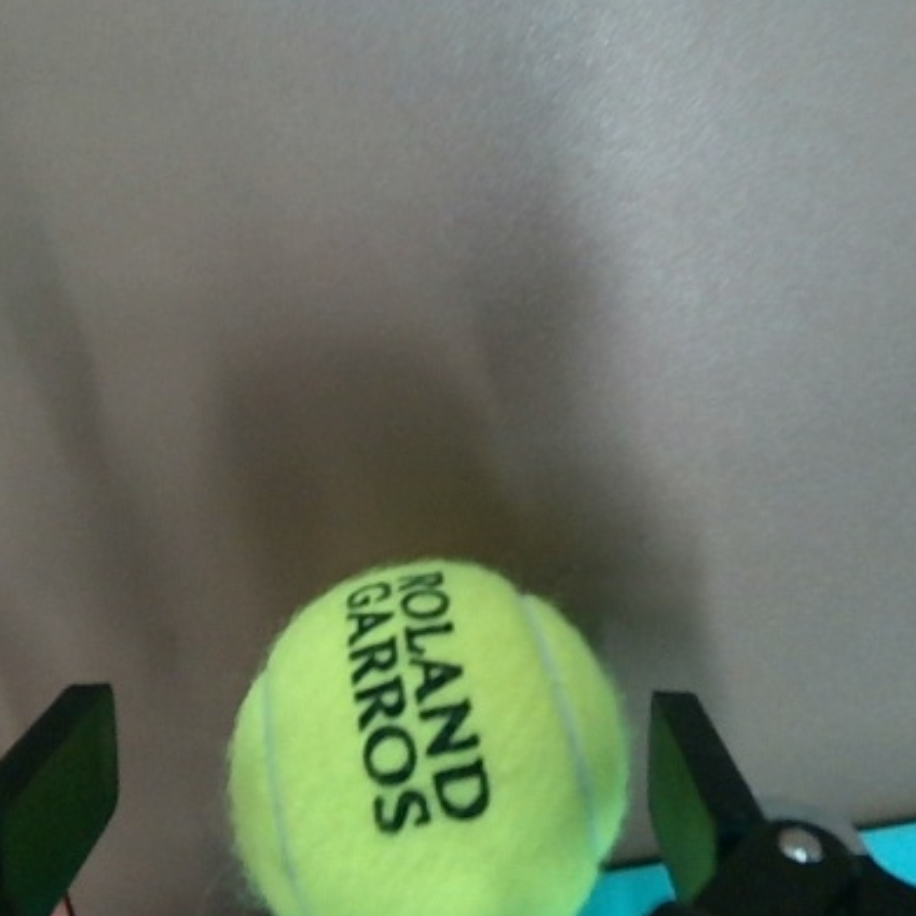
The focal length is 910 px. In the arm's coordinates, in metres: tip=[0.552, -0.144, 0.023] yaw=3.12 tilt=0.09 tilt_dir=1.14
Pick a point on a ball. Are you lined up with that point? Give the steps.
Ball: at (427, 760)
Going straight down, the gripper lands at: (391, 713)
Offset right in the image ≈ 0.009 m
Offset up in the image ≈ 0.014 m, ignoring height (the point only appears below the landing spot because of the viewpoint)
Image right, in the arm's axes = (cos(yaw), sin(yaw)) = (cos(3.12), sin(3.12)) = (-1.000, 0.022)
Image up, in the arm's axes = (-sin(yaw), cos(yaw)) = (-0.022, -1.000)
Move = offset right × image right + offset up × image up = 0.009 × (-1.000, 0.022) + 0.014 × (-0.022, -1.000) = (-0.009, -0.014) m
New position = tip + move = (0.552, -0.144) + (-0.009, -0.014) = (0.543, -0.158) m
Distance to move = √((-0.009)² + (-0.014)²) = 0.017 m
Lined up (within 0.02 m)? 0.017 < 0.02, so yes
